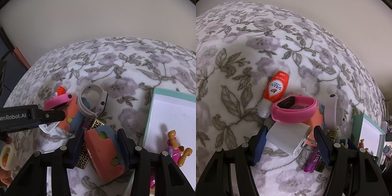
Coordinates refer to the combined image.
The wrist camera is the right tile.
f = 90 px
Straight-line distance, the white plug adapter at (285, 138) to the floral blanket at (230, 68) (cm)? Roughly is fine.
approximately 15 centimetres
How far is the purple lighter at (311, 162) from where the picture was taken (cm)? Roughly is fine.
approximately 12 centimetres
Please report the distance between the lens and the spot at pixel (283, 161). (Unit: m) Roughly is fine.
approximately 0.12 metres
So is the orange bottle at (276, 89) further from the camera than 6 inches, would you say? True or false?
false
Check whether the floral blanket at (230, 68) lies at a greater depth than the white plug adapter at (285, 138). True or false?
true
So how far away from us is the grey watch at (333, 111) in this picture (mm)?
approximately 131 millimetres
